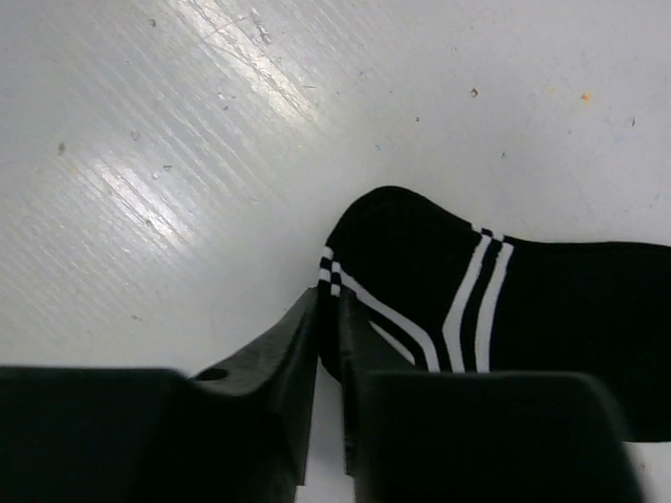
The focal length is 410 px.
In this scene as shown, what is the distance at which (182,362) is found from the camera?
0.490ft

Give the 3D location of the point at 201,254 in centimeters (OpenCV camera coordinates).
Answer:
(-5.0, 0.2, 14.5)

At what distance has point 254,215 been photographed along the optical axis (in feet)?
0.47

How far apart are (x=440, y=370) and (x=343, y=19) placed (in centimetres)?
13.1

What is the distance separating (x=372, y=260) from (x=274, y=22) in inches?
3.43

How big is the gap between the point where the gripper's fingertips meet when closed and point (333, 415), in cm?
4.7

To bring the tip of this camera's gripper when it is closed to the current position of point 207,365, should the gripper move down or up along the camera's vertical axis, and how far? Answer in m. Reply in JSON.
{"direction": "down", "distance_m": 0.024}

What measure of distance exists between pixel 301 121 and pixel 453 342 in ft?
0.32

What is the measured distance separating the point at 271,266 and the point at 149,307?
0.04 m

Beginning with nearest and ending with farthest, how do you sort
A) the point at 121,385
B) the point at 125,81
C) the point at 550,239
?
1. the point at 121,385
2. the point at 125,81
3. the point at 550,239

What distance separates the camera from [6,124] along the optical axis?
0.13m

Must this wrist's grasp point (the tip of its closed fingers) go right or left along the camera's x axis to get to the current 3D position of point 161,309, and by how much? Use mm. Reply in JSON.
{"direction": "left", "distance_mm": 59}

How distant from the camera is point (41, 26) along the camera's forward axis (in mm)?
129

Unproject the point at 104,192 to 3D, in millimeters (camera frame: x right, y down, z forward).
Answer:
(-81, -19, 138)

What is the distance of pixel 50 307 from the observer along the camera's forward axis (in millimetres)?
142

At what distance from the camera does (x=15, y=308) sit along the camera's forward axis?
14.0 cm

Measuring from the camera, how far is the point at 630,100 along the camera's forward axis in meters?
0.15

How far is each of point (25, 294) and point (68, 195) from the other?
3.8cm

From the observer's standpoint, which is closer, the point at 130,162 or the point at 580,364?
the point at 130,162

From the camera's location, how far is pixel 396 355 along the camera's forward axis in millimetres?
88

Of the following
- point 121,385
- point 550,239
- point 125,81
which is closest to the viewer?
point 121,385

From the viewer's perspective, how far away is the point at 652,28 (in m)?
0.15

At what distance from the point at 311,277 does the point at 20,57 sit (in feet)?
0.39

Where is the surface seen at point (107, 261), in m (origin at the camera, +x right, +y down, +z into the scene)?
(-0.082, 0.004, 0.141)

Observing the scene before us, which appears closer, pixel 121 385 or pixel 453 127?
pixel 121 385

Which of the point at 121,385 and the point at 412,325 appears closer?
the point at 121,385

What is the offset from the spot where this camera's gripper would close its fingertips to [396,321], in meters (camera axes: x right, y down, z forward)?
(0.025, 0.008, 0.003)
